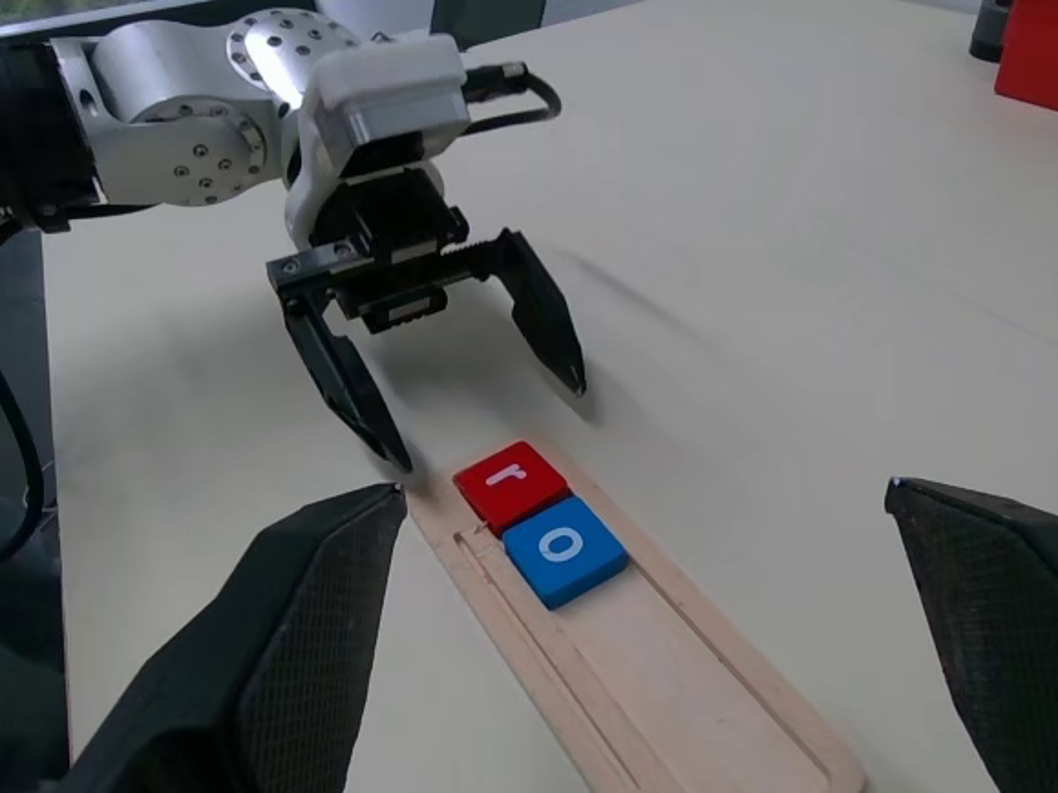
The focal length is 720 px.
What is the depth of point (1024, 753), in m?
0.07
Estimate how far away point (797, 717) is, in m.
0.20
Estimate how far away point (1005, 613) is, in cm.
7.5
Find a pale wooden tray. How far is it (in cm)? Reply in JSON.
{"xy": [717, 771], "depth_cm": 19.0}
